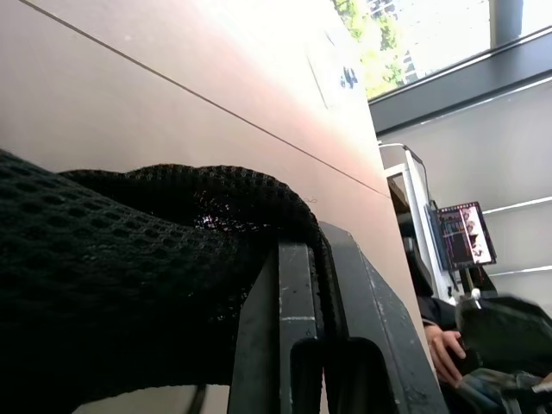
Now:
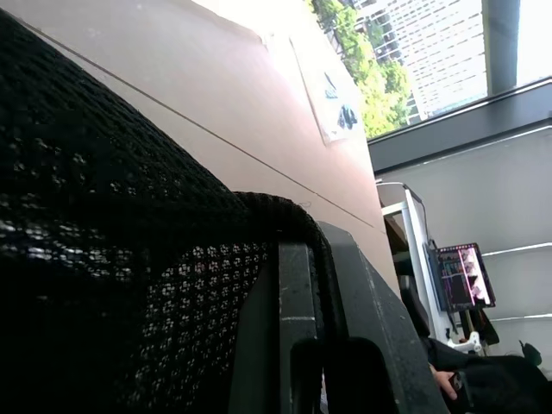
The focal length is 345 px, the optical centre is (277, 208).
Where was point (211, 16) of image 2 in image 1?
out of view
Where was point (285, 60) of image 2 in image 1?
[280, 16]
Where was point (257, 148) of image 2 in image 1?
[256, 114]
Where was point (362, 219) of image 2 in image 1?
[366, 184]
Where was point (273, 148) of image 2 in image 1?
[273, 113]
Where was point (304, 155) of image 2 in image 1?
[305, 120]
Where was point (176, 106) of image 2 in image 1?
[164, 70]
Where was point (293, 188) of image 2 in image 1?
[294, 155]
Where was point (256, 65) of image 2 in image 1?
[249, 21]
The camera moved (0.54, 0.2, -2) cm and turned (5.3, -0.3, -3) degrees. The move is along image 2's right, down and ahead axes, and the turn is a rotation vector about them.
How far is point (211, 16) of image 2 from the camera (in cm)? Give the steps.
Same point in image 1: out of view, so can't triangulate
Depth by eye ≈ 31.0 cm
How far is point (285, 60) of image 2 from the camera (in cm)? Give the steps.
Same point in image 1: (280, 16)
Lens distortion: small
Corrected for the turn = (280, 16) rotated by (-5.3, 0.3, 3) degrees = (290, 56)
Shift in x = 290 - 285 = 5 px, too small to triangulate
Depth by eye ≈ 46.0 cm
